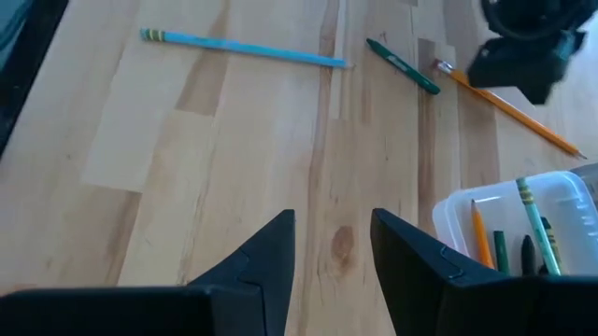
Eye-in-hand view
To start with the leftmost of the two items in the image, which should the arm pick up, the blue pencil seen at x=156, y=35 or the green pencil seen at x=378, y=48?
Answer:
The blue pencil.
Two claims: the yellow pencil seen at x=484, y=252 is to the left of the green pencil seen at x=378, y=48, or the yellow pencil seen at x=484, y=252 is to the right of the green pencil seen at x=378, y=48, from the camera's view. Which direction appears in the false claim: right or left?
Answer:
Left.
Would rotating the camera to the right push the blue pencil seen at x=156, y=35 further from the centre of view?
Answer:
Yes.
